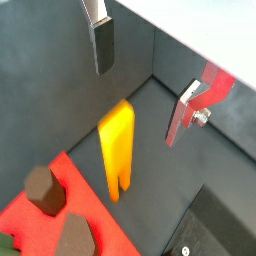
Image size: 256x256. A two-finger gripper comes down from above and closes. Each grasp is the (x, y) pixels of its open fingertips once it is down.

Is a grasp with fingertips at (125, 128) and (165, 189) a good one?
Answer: No

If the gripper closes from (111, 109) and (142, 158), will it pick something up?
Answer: Yes

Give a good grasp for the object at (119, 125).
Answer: [[93, 151], [140, 129]]

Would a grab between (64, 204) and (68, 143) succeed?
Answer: No

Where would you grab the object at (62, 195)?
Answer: [[31, 219], [64, 172]]

